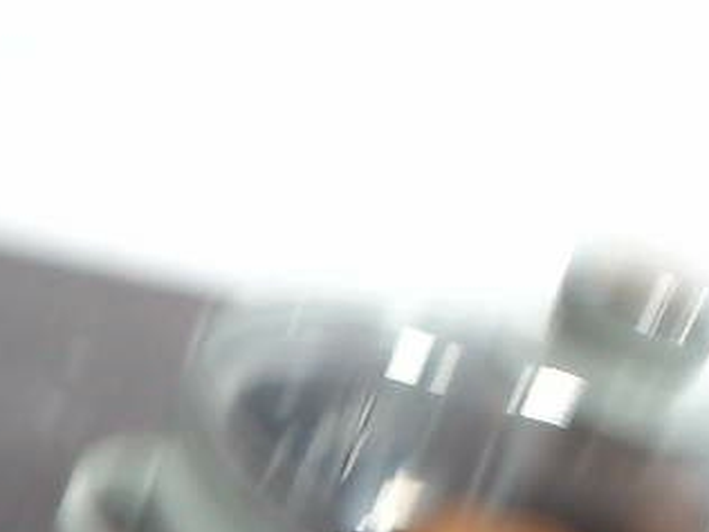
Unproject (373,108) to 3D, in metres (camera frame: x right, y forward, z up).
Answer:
(0.015, 0.797, 0.120)

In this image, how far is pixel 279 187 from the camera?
806mm

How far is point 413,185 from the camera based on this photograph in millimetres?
829

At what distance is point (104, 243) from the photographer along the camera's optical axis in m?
0.783

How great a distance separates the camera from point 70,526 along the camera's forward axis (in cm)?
22.5

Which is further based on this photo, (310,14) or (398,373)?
(310,14)

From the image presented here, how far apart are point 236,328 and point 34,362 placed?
0.990 feet

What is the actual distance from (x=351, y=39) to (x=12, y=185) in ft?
0.888

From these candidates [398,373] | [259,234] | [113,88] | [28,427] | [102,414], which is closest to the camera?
[398,373]

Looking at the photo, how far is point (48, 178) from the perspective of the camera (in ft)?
2.481

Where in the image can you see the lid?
(571, 494)

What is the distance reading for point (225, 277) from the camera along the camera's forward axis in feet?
2.696

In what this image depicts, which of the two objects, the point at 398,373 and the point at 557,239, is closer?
the point at 398,373

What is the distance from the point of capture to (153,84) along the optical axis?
2.469 ft

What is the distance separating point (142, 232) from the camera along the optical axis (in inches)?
31.07

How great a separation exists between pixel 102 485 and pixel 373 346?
147 mm

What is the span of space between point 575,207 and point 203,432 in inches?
25.78

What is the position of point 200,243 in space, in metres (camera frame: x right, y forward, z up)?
(-0.121, 0.806, 0.017)
